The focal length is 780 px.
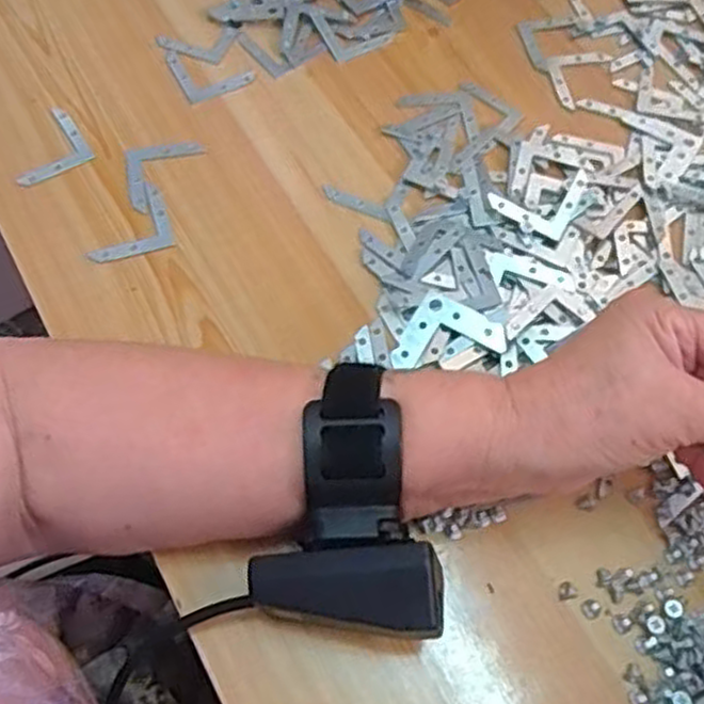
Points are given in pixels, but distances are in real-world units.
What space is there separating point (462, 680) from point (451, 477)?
3.43 inches

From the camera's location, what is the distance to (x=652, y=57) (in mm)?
473

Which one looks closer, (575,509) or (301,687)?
(301,687)

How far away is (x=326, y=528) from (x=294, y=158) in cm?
21.6

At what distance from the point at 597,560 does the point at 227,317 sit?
0.663ft

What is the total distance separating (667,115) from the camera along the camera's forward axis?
17.67 inches

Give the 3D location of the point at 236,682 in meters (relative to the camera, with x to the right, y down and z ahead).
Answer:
(-0.045, 0.129, 0.313)

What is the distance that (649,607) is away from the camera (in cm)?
32.4

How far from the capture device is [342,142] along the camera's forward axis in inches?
17.03

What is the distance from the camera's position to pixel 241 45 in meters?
0.47

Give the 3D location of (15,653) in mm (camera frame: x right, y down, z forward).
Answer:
(-90, 81, 215)

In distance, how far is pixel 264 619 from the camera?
0.32 metres

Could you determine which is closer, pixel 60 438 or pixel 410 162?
pixel 60 438

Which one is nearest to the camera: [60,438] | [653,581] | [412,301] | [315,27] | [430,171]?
[60,438]

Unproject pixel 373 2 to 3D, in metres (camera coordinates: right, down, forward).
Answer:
(0.014, -0.221, 0.487)

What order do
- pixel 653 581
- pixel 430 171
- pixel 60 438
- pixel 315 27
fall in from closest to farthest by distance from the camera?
pixel 60 438 < pixel 653 581 < pixel 430 171 < pixel 315 27

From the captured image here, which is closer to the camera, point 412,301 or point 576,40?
point 412,301

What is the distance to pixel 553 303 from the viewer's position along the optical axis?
37.2 centimetres

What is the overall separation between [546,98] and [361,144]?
11.8cm

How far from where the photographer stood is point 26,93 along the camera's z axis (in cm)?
44.0

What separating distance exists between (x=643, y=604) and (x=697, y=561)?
0.03 meters

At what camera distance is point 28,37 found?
0.46m

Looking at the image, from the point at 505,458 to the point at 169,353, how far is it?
5.29 inches
